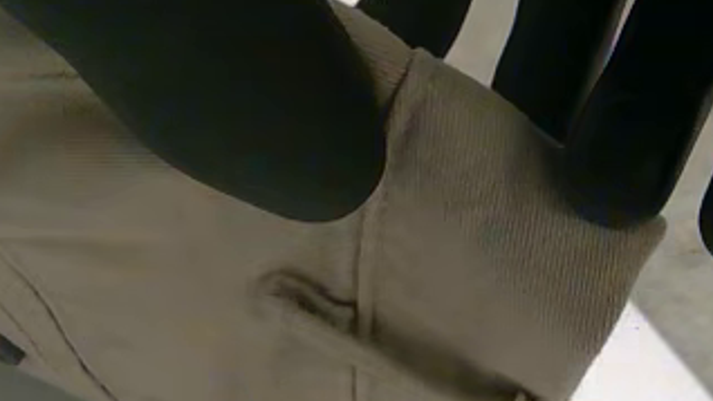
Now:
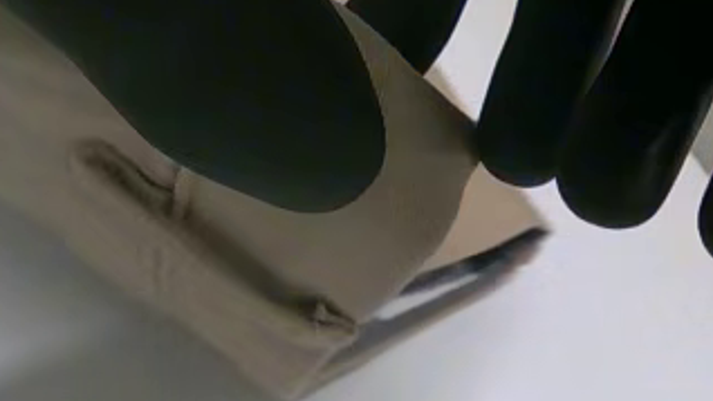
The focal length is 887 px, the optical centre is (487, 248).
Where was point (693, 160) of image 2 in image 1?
[680, 360]
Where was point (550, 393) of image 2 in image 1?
out of view
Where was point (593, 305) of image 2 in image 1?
out of view
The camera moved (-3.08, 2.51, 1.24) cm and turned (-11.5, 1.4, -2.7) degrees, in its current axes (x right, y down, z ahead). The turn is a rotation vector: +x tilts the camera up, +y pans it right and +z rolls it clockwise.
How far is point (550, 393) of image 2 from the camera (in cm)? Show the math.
Match in image 1: out of view, so can't triangulate
Estimated depth ≈ 42.4 cm
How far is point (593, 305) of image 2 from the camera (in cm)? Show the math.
Match in image 1: out of view, so can't triangulate
Estimated depth ≈ 49.7 cm
